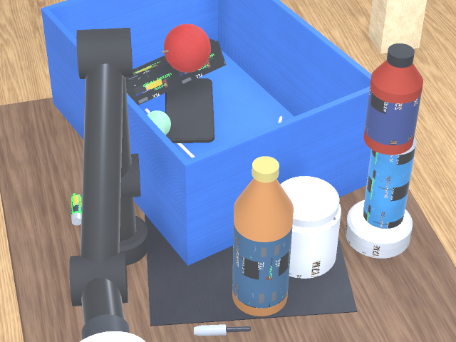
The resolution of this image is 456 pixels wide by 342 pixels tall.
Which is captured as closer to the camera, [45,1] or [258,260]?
[258,260]

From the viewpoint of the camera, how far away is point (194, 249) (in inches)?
51.57

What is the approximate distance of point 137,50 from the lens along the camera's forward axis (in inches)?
62.77

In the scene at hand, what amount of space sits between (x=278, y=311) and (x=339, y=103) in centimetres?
27.1

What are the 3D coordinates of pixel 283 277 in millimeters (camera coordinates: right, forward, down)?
(66, 1230, 127)

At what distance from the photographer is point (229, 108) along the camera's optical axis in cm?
156.3

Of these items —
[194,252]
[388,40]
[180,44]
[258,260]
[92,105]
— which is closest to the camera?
[92,105]

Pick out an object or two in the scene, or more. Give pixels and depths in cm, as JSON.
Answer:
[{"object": "phone", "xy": [191, 112], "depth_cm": 153.5}, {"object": "can", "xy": [375, 236], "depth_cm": 131.7}]

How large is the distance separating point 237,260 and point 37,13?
7.235ft

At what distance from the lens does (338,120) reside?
4.332ft

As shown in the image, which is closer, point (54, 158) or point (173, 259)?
point (173, 259)

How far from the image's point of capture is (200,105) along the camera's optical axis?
60.96 inches

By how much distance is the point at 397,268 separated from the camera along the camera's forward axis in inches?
52.09

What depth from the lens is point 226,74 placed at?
1.63 meters

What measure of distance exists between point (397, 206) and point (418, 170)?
4.711 ft

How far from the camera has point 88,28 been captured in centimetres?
151.7

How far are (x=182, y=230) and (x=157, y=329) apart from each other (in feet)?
0.43

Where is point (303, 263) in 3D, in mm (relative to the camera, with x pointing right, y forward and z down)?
(93, 1282, 116)
